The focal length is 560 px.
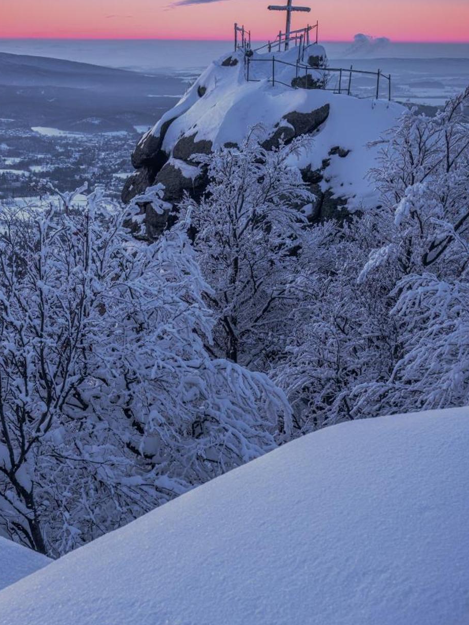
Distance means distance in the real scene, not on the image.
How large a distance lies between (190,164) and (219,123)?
9.05 feet

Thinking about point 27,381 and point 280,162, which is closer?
point 27,381

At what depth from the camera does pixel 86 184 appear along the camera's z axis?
10308 mm

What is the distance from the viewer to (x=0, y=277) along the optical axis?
320 inches

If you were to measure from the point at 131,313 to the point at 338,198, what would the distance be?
16496 mm

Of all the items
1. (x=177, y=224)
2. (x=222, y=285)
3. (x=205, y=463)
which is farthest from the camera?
(x=222, y=285)

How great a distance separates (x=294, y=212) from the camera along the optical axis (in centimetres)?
1843

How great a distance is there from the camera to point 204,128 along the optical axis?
88.3 ft

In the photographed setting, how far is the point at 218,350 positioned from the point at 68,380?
9.97 metres

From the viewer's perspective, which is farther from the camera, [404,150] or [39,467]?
[404,150]

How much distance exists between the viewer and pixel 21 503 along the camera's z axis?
6.91m

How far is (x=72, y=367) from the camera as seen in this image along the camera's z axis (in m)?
7.75

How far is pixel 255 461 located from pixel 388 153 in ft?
43.8

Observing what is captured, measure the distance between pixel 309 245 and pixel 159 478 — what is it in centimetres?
1296

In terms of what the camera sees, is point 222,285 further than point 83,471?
Yes

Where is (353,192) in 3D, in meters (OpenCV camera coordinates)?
(4.69, -4.72, 23.29)

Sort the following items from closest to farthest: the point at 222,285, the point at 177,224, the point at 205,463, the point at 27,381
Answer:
the point at 27,381 → the point at 205,463 → the point at 177,224 → the point at 222,285

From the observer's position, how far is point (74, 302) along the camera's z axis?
8.11 meters

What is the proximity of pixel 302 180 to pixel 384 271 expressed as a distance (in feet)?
29.4

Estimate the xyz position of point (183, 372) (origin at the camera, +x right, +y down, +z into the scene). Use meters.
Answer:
(-0.77, 0.91, 8.35)

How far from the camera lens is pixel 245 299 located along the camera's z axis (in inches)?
715

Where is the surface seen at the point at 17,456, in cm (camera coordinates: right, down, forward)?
(-289, 193, 713)

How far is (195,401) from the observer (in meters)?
9.03
